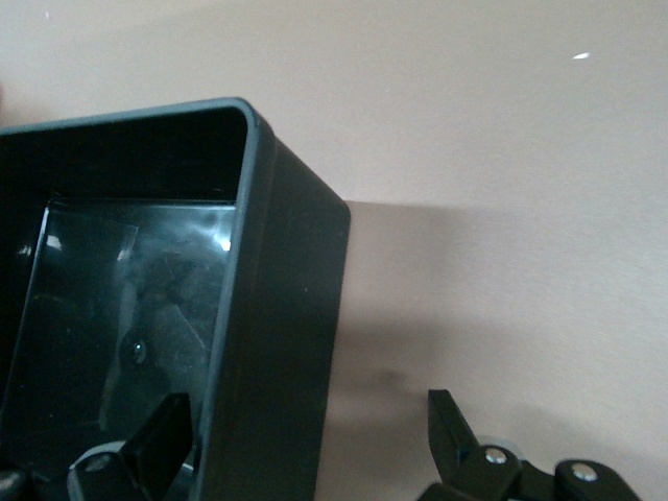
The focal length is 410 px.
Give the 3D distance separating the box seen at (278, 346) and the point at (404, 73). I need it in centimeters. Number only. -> 16.2
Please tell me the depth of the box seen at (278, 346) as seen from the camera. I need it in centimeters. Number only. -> 15.5
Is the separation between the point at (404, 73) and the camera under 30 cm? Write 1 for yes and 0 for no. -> 1
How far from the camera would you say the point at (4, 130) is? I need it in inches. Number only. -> 7.9
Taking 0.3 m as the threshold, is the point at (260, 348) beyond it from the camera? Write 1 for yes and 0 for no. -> 0
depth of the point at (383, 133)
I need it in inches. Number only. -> 8.8
